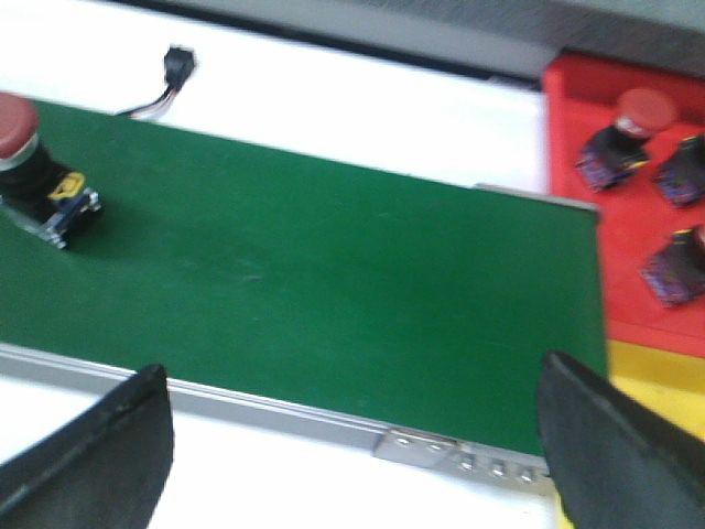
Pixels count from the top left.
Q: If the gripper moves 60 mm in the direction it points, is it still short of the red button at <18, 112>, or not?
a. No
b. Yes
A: b
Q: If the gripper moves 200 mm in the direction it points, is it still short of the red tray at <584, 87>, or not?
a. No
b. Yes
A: b
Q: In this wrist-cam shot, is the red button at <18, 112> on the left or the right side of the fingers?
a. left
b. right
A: a
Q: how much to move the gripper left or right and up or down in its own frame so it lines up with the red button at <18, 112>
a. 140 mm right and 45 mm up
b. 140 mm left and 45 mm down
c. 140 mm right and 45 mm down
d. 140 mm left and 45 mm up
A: d
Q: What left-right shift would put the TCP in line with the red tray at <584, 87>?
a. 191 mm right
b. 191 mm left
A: a
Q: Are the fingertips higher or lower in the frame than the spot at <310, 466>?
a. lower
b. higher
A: b
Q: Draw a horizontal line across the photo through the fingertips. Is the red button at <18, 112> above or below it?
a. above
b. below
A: a
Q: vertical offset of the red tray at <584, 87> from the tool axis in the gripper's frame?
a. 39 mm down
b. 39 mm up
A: b
